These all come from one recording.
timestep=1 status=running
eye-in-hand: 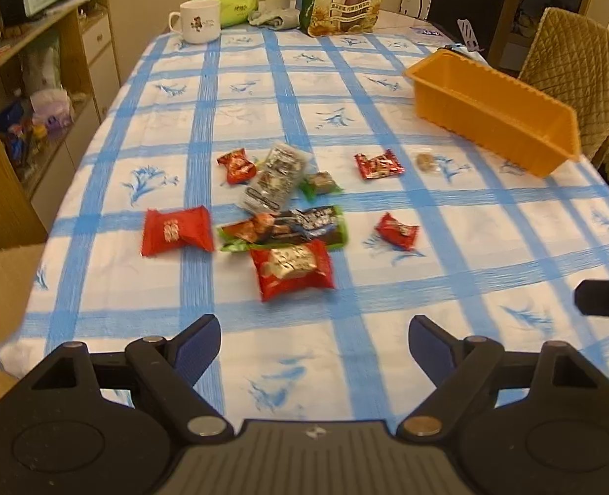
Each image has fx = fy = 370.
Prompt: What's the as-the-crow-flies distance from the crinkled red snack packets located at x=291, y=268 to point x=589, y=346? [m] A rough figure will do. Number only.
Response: 0.30

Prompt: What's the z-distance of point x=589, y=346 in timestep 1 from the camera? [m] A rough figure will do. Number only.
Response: 0.27

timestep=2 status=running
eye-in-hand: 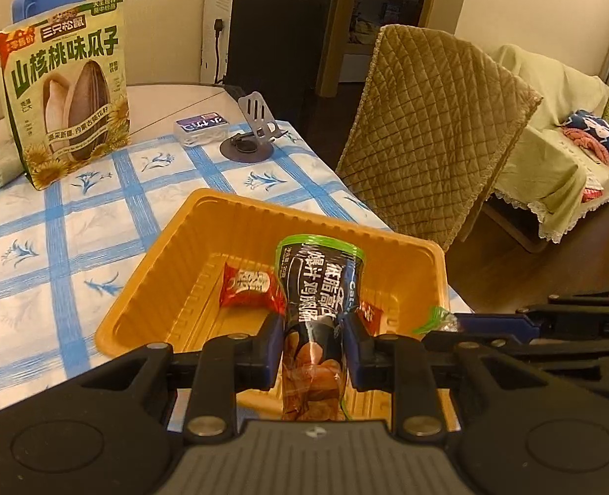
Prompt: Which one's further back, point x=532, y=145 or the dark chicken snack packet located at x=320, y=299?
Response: point x=532, y=145

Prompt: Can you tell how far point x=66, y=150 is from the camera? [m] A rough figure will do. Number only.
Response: 0.44

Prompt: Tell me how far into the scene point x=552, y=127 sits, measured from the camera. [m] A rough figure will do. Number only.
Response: 2.07

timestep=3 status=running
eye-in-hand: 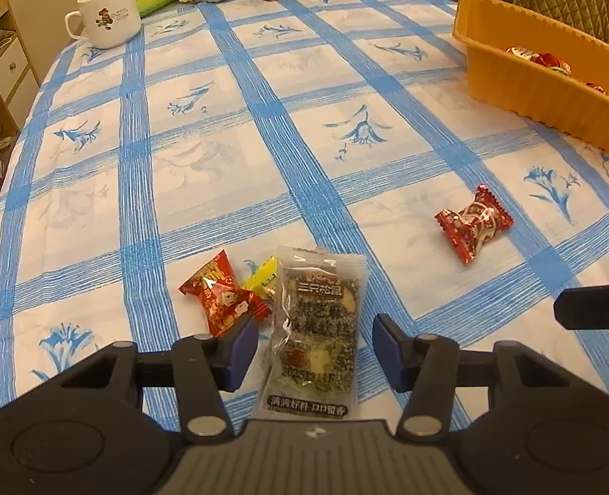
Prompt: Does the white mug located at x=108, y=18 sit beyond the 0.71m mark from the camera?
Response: no

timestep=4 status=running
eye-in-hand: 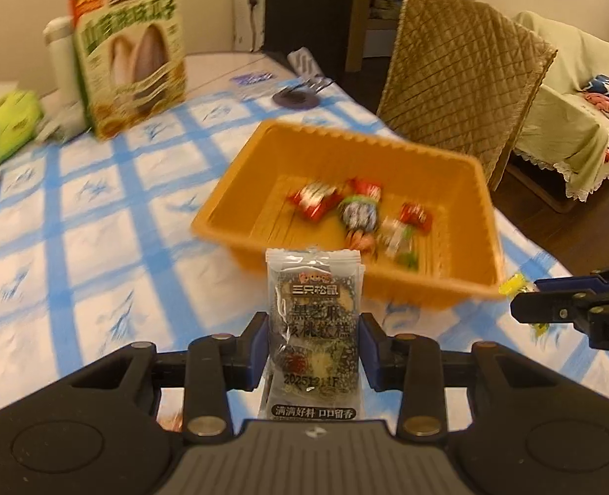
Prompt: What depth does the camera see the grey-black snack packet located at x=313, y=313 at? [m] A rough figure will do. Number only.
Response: 0.15

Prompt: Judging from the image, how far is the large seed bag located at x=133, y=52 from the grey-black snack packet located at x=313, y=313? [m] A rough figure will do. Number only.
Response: 0.52

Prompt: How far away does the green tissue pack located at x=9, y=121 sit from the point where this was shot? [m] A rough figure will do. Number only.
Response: 0.46

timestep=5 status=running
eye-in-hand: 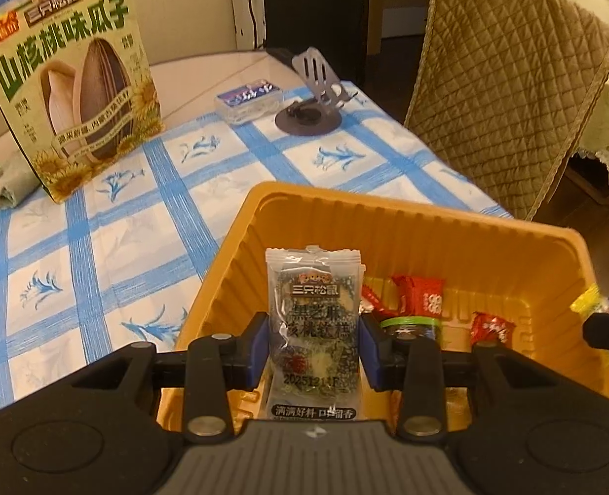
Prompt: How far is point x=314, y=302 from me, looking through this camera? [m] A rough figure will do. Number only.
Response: 0.15

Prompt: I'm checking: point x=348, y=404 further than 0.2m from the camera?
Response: no

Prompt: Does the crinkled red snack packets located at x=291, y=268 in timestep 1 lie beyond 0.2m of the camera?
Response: yes

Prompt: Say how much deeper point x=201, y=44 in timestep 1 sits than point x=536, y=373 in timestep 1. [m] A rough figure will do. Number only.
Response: 0.57

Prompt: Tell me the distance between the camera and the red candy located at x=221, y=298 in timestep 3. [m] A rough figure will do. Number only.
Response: 0.18

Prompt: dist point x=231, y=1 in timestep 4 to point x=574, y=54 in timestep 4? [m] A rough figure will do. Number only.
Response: 2.24

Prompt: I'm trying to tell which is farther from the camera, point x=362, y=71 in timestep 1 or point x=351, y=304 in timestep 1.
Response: point x=362, y=71 in timestep 1

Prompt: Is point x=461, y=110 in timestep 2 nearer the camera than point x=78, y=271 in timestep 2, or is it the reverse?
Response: point x=78, y=271 in timestep 2

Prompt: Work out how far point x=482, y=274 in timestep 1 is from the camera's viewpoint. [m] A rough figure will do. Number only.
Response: 0.32

